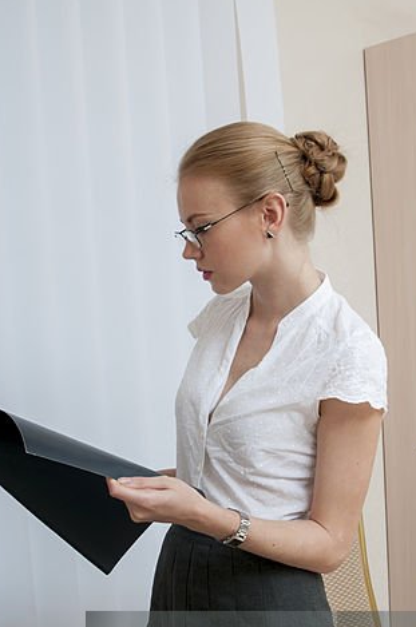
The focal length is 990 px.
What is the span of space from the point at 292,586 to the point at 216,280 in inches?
22.1

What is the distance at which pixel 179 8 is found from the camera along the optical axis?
8.09 ft

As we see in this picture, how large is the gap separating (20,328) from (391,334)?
1.37 meters

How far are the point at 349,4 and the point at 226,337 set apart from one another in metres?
1.58

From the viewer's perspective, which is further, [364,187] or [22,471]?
[364,187]

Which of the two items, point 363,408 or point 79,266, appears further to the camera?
point 79,266

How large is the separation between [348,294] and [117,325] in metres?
0.97

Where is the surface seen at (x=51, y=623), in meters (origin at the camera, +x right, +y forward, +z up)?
(-0.35, 2.12, -0.68)

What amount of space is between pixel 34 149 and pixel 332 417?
3.08ft

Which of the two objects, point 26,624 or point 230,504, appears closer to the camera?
point 230,504

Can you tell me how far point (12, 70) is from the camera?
2.15 m

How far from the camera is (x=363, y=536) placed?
2.53 meters

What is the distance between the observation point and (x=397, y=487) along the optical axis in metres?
3.07

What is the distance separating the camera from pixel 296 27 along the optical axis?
2.89 metres

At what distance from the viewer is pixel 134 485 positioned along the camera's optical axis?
1536 mm

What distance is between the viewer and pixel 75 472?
1.56m

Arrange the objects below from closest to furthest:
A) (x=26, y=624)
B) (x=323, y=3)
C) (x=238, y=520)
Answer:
1. (x=238, y=520)
2. (x=26, y=624)
3. (x=323, y=3)

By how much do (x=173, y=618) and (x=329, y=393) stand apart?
0.50 m

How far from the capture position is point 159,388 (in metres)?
2.38

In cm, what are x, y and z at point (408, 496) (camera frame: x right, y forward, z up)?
(62, 305, -57)

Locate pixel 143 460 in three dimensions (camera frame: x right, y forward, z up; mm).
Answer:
(-153, 2331, -350)

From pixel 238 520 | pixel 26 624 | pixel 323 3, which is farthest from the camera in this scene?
pixel 323 3

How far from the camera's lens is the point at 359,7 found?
3.08 m
